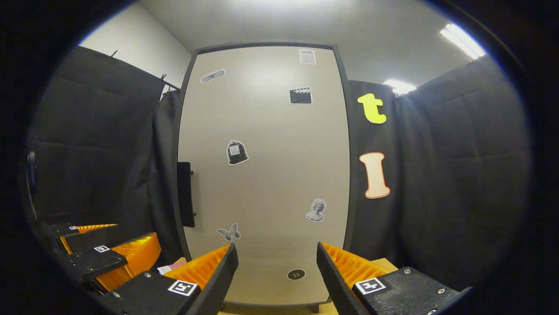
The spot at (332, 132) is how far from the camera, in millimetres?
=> ~306 millimetres.
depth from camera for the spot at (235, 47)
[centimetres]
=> ~32.8 centimetres.
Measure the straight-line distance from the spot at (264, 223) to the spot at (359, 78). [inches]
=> ~77.9 inches.
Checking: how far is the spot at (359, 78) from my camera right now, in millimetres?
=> ~1570 millimetres.
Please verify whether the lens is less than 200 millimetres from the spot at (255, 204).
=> Nope.
